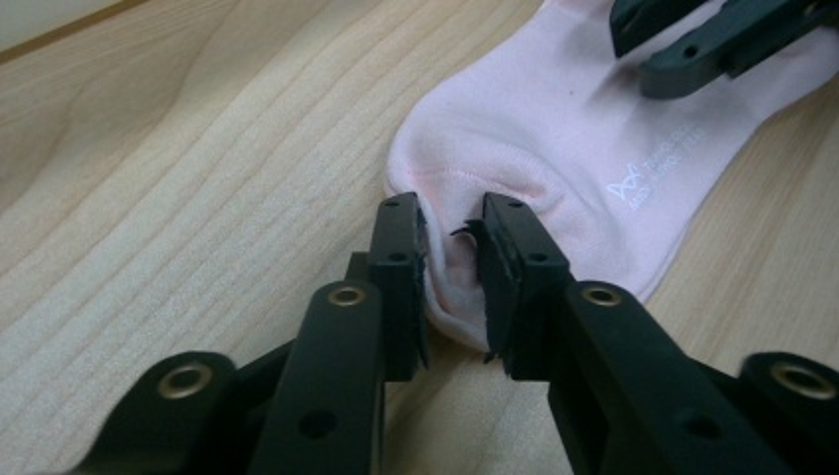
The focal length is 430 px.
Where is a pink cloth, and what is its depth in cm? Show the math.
Pixel: (537, 129)
Edge pixels: (488, 56), (687, 222)
Span in pixels = √((687 − 488)² + (222 − 56)²) = 259 px
Physical span ≈ 7.6 cm
Depth = focal length × physical span ÷ span in pixels = 430 × 7.6 ÷ 259 = 12.6 cm
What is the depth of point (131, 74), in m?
0.122
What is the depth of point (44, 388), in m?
0.090
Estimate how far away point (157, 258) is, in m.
0.103
